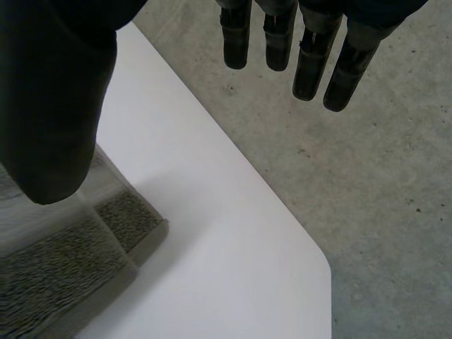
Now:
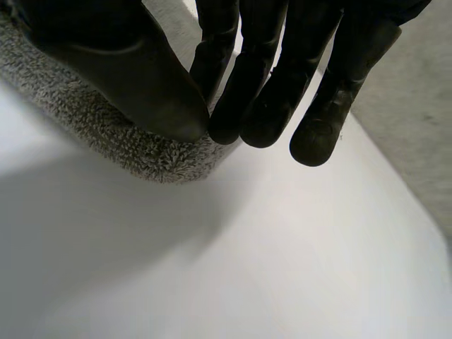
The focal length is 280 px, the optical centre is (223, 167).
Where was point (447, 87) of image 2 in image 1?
[313, 124]
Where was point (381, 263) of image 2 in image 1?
[232, 313]
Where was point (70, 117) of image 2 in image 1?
out of view
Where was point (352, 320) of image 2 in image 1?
out of view
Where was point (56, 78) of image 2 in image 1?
out of view
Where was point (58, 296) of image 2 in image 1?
out of view
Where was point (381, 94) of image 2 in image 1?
[261, 129]
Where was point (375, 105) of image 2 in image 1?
[257, 140]
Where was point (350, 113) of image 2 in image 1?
[237, 148]
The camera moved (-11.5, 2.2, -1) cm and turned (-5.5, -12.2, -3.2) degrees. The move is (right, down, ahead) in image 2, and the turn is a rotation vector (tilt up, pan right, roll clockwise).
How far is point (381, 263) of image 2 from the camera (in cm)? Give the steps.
Same point in image 1: (232, 313)
Lens distortion: small
Corrected for the turn = (232, 313) rotated by (5.5, 12.2, 3.2) degrees = (284, 285)
Disparity in x = 284 − 381 = -97 px
Pixels from centre = 284 − 223 = 61 px
Depth = (focal length × move right − pixels from centre × move ahead) / disparity = (280 × (-11.5) − 61 × (-1)) / (-97) = (-3220 − (-61)) / (-97) = -3159 / (-97) = 32.6 cm
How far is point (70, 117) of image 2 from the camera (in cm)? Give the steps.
Same point in image 1: out of view, so can't triangulate
Estimated depth ≈ 14.7 cm
